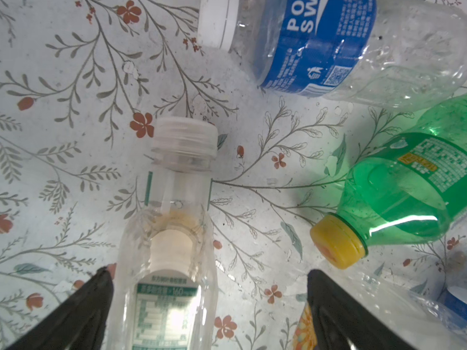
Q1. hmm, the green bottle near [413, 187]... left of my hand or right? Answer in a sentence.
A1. To reach the green bottle near [413, 187], the hand has to go right.

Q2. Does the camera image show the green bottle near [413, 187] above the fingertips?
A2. Yes.

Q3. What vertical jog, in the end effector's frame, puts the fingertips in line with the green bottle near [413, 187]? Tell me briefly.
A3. Move the gripper 2.2 cm up.

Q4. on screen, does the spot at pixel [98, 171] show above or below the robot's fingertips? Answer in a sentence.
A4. In the image, the spot at pixel [98, 171] is above the robot's fingertips.

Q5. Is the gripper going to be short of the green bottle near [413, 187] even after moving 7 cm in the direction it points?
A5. No

